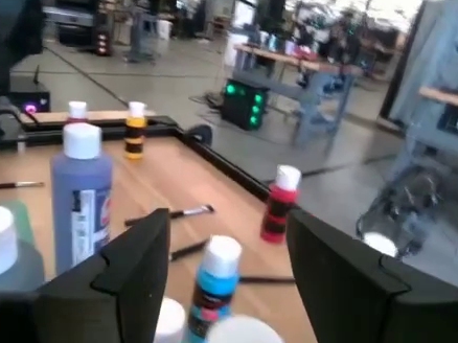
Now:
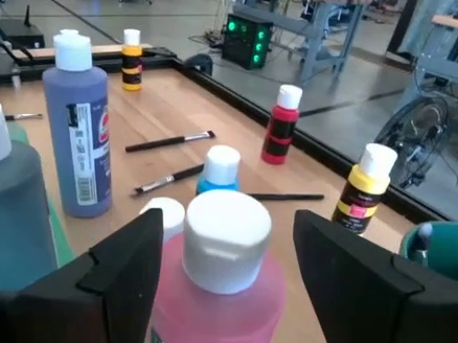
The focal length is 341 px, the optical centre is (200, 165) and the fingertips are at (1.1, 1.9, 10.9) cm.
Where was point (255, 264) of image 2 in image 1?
out of view
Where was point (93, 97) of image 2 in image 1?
[98, 185]
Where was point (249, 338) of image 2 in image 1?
out of view
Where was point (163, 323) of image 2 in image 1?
out of view
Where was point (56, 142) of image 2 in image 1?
[58, 223]
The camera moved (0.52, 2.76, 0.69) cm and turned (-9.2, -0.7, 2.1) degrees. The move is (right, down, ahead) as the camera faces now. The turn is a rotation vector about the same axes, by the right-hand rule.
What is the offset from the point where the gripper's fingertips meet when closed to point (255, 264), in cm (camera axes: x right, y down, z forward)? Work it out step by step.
Same point in image 1: out of view, so can't triangulate
Depth by eye ≈ 10.2 cm
Right of the camera = (x - centre x) · depth / focal length = (255 - 200) · 10.2 / 341 = 1.6 cm
Down from the camera = (y - centre y) · depth / focal length = (264 - 165) · 10.2 / 341 = 3.0 cm
Offset = (right, down, depth) - fingertips = (1.6, 3.0, 10.2) - (1.1, 1.9, 10.9) = (0.5, 1.1, -0.7) cm
If I closed now, would that point be between the fingertips? yes
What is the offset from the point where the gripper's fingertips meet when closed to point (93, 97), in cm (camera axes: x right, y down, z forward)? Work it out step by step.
Same point in image 1: (98, 185)
Lens distortion: small
Corrected for the turn = (98, 185) rotated by (9.2, 0.7, -2.1) degrees = (102, 134)
Disparity in y = 134 - 97 = 37 px
Pixels from centre = 134 - 165 = -31 px
Depth = (focal length · move down - pixels from centre · move ahead) / disparity = (341 · 2.76 - (-31) · 0.69) / 37 = (941.16 - (-21.39)) / 37 = 962.55 / 37 = 26.0 cm
Right of the camera = (x - centre x) · depth / focal length = (93 - 200) · 26.0 / 341 = -8.2 cm
Down from the camera = (y - centre y) · depth / focal length = (97 - 165) · 26.0 / 341 = -5.2 cm
Offset = (right, down, depth) - fingertips = (-8.2, -5.2, 26.0) - (1.1, 1.9, 10.9) = (-9.3, -7.1, 15.1) cm
If I closed now, would that point be between the fingertips? no
